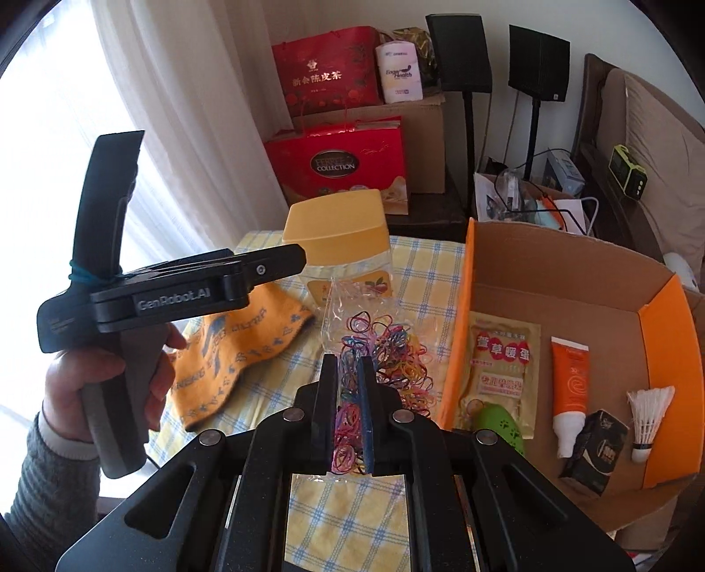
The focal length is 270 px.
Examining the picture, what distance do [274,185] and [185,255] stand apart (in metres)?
0.233

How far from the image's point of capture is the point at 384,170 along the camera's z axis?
1.832ft

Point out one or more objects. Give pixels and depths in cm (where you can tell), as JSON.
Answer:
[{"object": "box", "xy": [573, 281], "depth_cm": 22.4}, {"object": "orange tube", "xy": [568, 387], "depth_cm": 17.2}, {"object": "small dark carton", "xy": [594, 448]}, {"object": "shuttlecock", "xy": [648, 417]}, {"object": "flat pouch", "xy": [502, 357], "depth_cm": 22.7}]

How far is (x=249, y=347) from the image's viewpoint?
0.909ft

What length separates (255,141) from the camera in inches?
17.58

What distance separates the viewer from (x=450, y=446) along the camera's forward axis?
6.7 centimetres

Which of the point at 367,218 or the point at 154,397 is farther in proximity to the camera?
the point at 367,218

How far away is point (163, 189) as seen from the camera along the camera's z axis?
1.052 feet

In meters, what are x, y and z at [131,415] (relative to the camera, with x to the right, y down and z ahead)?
(-0.127, 0.073, 0.111)

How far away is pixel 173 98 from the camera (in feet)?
0.957

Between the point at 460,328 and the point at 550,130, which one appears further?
the point at 550,130

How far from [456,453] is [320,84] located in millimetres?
668

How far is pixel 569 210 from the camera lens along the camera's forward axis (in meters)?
0.510

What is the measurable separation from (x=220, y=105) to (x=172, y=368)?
1.477 feet

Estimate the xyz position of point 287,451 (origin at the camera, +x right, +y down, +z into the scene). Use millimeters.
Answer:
(-16, 45, 66)

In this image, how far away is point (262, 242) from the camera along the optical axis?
0.418 m

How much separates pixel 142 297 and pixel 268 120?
0.655 m

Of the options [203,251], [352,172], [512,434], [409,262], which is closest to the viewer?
[512,434]
